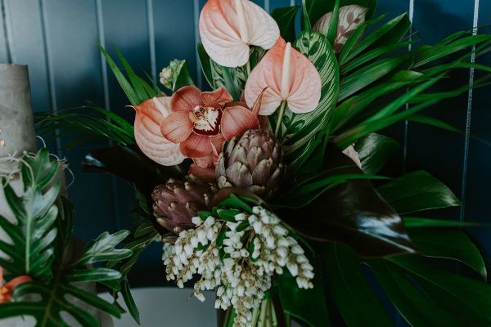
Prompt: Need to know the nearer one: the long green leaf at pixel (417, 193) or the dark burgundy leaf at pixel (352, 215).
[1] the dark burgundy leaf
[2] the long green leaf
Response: [1]

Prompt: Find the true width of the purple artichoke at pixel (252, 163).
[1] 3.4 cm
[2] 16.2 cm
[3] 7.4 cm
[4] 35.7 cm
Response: [3]

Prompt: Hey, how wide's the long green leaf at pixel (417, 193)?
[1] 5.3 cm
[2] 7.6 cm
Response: [1]

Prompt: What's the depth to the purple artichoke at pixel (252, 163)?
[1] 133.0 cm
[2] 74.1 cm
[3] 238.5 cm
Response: [2]

